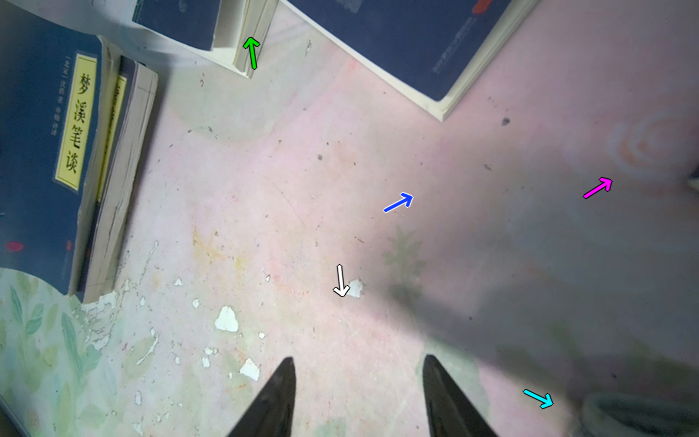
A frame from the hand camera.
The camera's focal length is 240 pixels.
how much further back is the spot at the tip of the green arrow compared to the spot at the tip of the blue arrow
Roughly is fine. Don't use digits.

Three centimetres

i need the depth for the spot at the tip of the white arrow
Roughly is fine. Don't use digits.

Fourteen centimetres

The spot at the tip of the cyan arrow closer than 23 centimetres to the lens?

Yes

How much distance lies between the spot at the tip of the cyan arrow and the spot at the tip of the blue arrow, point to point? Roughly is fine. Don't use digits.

Ten centimetres

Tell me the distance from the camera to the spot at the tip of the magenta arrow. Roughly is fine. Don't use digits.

Ten centimetres

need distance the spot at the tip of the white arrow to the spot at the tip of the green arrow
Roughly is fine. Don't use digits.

Sixteen centimetres

